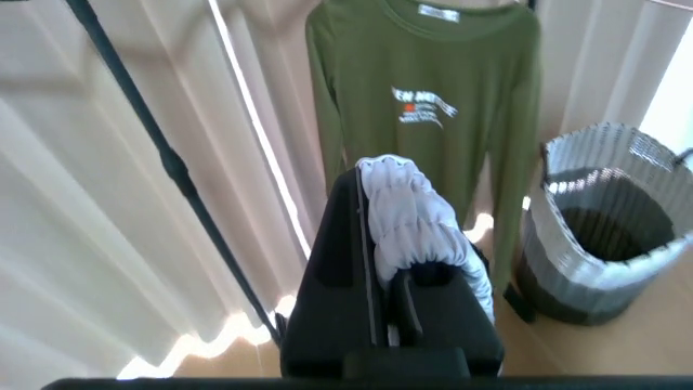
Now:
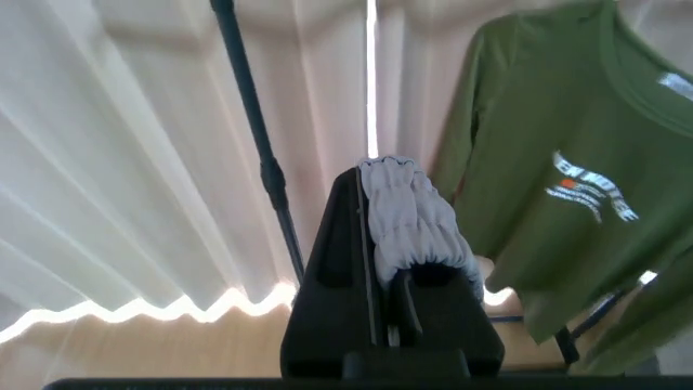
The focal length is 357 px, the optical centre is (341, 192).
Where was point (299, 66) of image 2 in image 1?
[178, 86]
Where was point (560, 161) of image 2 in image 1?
[396, 93]
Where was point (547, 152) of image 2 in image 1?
[387, 89]
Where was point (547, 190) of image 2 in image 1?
[400, 118]
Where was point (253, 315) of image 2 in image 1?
[215, 356]
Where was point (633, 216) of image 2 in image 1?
[454, 110]
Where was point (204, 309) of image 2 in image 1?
[162, 371]
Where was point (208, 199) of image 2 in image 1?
[130, 235]
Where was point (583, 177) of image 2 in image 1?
[415, 98]
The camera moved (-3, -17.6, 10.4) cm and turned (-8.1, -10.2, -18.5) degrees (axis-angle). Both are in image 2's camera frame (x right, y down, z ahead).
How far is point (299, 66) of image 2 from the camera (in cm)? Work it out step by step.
Match in image 1: (178, 86)
Lens distortion: small
With the camera's turn undone = (178, 86) rotated by (8.1, 10.2, 18.5) degrees = (291, -1)
Shift in y = -1 - 66 = -67 px
Pixels from centre = -1 - 192 = -193 px
Depth = (focal length * move down - pixels from centre * move ahead) / shift = (357 * (-17.6) - (-193) * 10.4) / (-67) = (-6283.2 - (-2007.2)) / (-67) = -4276 / (-67) = 63.8 cm
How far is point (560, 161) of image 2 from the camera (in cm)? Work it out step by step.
Match in image 1: (396, 93)
Lens distortion: small
With the camera's turn undone = (396, 93) rotated by (8.1, 10.2, 18.5) degrees = (508, 66)
Shift in y = 66 - 161 = -95 px
Pixels from centre = 66 - 192 = -126 px
Depth = (focal length * move down - pixels from centre * move ahead) / shift = (357 * (-17.6) - (-126) * 10.4) / (-95) = (-6283.2 - (-1310.4)) / (-95) = -4972.8 / (-95) = 52.3 cm
